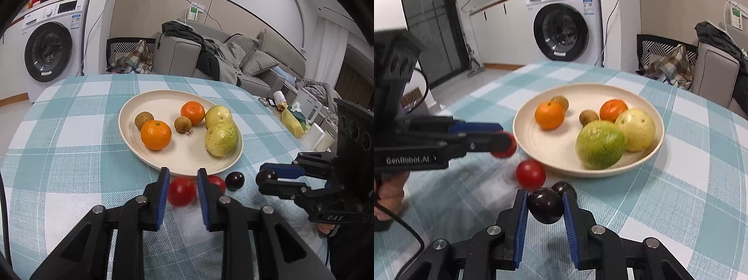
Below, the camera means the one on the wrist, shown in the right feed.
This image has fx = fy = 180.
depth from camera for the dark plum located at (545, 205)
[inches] 4.3 in.
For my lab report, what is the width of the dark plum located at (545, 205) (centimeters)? 2.2 cm.
